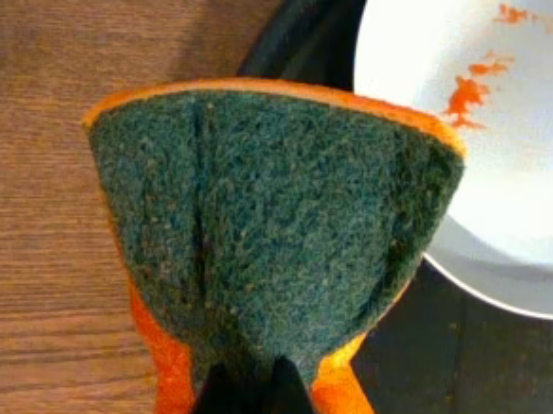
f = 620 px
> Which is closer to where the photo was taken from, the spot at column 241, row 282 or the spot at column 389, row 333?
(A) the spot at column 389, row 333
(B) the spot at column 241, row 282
(B) the spot at column 241, row 282
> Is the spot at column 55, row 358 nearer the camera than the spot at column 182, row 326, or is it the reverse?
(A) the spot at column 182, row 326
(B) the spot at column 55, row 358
(A) the spot at column 182, row 326
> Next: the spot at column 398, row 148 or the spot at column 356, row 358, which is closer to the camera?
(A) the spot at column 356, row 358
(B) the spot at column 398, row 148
(B) the spot at column 398, row 148
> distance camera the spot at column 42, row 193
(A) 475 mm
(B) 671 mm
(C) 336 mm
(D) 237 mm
(D) 237 mm
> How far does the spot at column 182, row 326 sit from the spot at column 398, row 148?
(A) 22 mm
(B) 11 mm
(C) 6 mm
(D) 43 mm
(D) 43 mm
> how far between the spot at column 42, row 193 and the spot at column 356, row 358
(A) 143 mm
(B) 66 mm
(A) 143 mm
